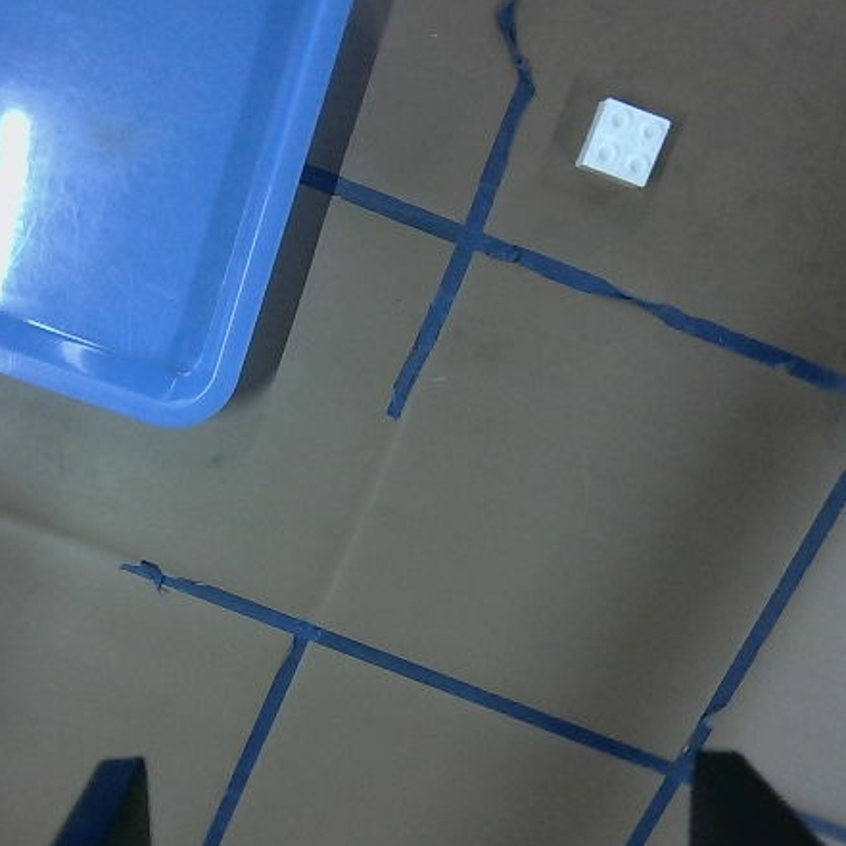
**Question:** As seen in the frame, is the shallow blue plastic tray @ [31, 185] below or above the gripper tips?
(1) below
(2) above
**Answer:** 2

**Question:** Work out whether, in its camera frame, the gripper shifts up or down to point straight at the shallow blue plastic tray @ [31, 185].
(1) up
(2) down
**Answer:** 1

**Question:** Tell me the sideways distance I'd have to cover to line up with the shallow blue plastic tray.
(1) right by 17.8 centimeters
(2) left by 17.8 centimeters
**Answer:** 2

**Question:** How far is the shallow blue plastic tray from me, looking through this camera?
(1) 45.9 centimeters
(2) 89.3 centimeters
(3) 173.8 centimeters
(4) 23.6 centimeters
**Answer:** 1

